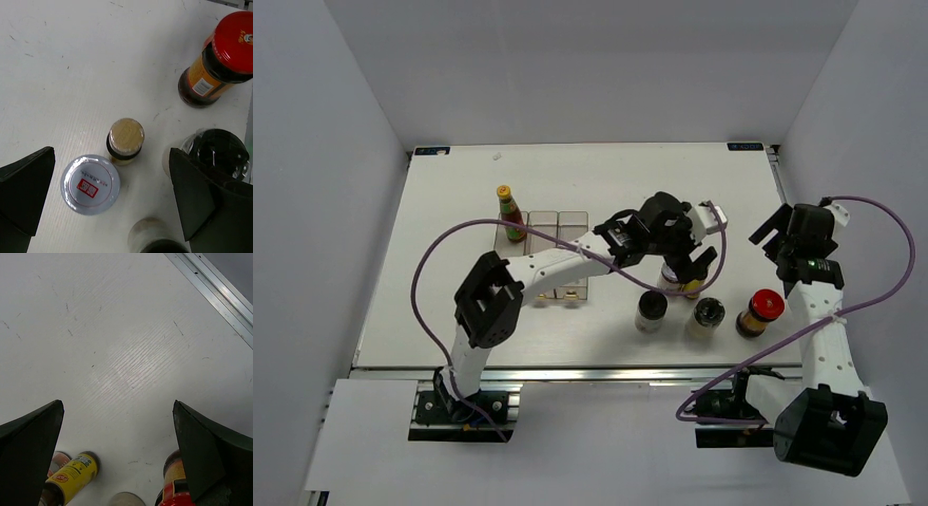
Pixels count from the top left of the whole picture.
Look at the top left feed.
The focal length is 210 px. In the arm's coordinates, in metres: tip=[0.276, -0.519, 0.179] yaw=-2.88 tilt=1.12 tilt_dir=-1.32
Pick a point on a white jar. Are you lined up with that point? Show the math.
White jar: pixel (91, 184)
Spot straight below the gripper: (111, 160)
Offset right in the image ≈ -0.021 m
Offset up in the image ≈ -0.024 m
Image right, in the arm's axes = (cos(yaw), sin(yaw)) = (cos(-2.88), sin(-2.88)) = (-0.966, -0.259)
Image up, in the arm's axes = (-sin(yaw), cos(yaw)) = (0.259, -0.966)
Move = offset right × image right + offset up × image up = -0.021 × (-0.966, -0.259) + (-0.024) × (0.259, -0.966) = (0.014, 0.029) m
Goal = tip + move = (0.276, -0.519) + (0.014, 0.029) = (0.290, -0.490) m
Length of the move = √(0.014² + 0.029²) = 0.032 m
Lined up (within 0.02 m)? 0.032 ≥ 0.02, so no
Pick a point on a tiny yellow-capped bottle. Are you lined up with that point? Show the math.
Tiny yellow-capped bottle: pixel (125, 140)
Spot straight below the gripper: (111, 160)
Offset right in the image ≈ 0.011 m
Offset up in the image ≈ 0.010 m
Image right, in the arm's axes = (cos(yaw), sin(yaw)) = (cos(-2.88), sin(-2.88)) = (-0.966, -0.259)
Image up, in the arm's axes = (-sin(yaw), cos(yaw)) = (0.259, -0.966)
Move = offset right × image right + offset up × image up = 0.011 × (-0.966, -0.259) + 0.010 × (0.259, -0.966) = (-0.008, -0.013) m
Goal = tip + move = (0.276, -0.519) + (-0.008, -0.013) = (0.268, -0.532) m
Length of the move = √((-0.008)² + (-0.013)²) = 0.015 m
Lined up (within 0.02 m)? 0.015 < 0.02, so yes
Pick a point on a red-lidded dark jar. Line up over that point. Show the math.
Red-lidded dark jar: pixel (238, 50)
Spot straight below the gripper: (111, 160)
Offset right in the image ≈ 0.122 m
Offset up in the image ≈ 0.102 m
Image right, in the arm's axes = (cos(yaw), sin(yaw)) = (cos(-2.88), sin(-2.88)) = (-0.966, -0.259)
Image up, in the arm's axes = (-sin(yaw), cos(yaw)) = (0.259, -0.966)
Move = offset right × image right + offset up × image up = 0.122 × (-0.966, -0.259) + 0.102 × (0.259, -0.966) = (-0.091, -0.130) m
Goal = tip + move = (0.276, -0.519) + (-0.091, -0.130) = (0.185, -0.649) m
Length of the move = √((-0.091)² + (-0.130)²) = 0.159 m
Lined up before the move (within 0.02 m)? 0.159 ≥ 0.02, so no
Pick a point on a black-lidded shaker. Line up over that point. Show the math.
Black-lidded shaker: pixel (222, 153)
Spot straight below the gripper: (111, 160)
Offset right in the image ≈ 0.107 m
Offset up in the image ≈ 0.005 m
Image right, in the arm's axes = (cos(yaw), sin(yaw)) = (cos(-2.88), sin(-2.88)) = (-0.966, -0.259)
Image up, in the arm's axes = (-sin(yaw), cos(yaw)) = (0.259, -0.966)
Move = offset right × image right + offset up × image up = 0.107 × (-0.966, -0.259) + 0.005 × (0.259, -0.966) = (-0.102, -0.033) m
Goal = tip + move = (0.276, -0.519) + (-0.102, -0.033) = (0.174, -0.552) m
Length of the move = √((-0.102)² + (-0.033)²) = 0.107 m
Lined up before the move (within 0.02 m)? 0.107 ≥ 0.02, so no
